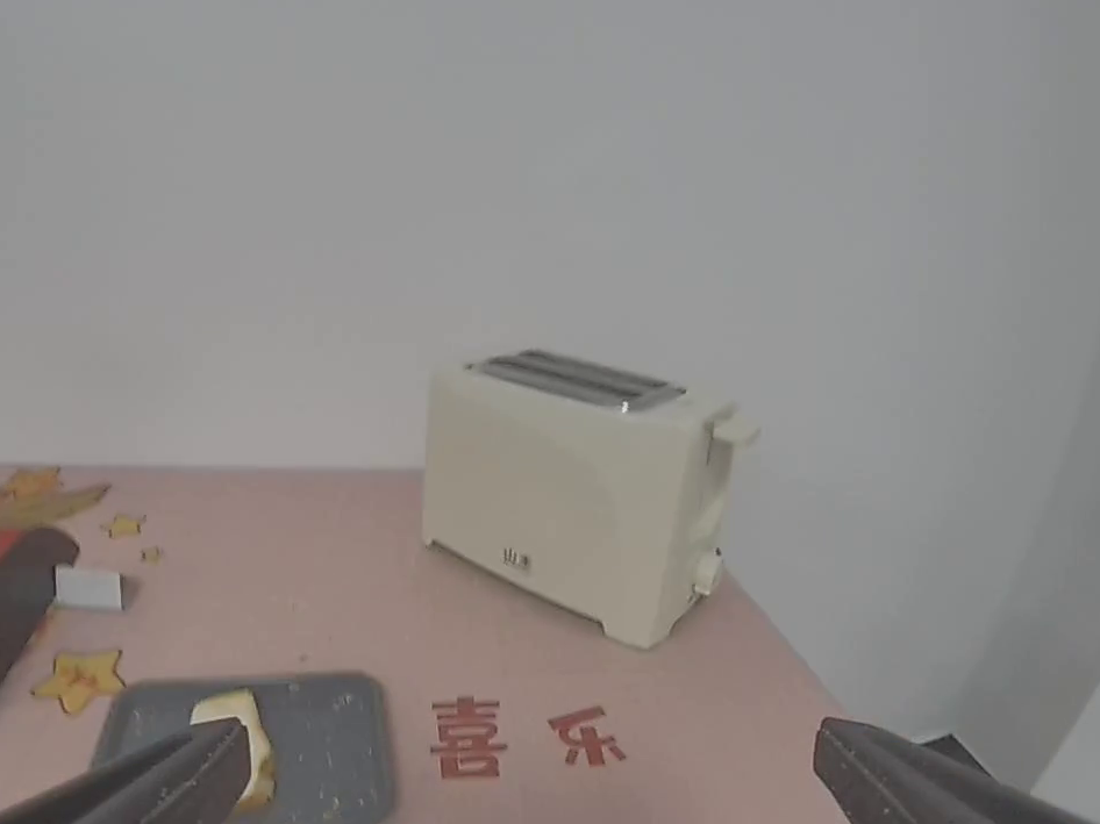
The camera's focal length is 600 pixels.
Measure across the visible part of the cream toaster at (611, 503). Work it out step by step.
Actual span: about 23.1 cm
Opposite edges: (426, 455), (720, 532)
Apparent span = sqrt((720 - 426)^2 + (532 - 455)^2) = 304 px
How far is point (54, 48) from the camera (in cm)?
42.7
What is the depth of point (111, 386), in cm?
55.8
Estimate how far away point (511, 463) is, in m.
0.431
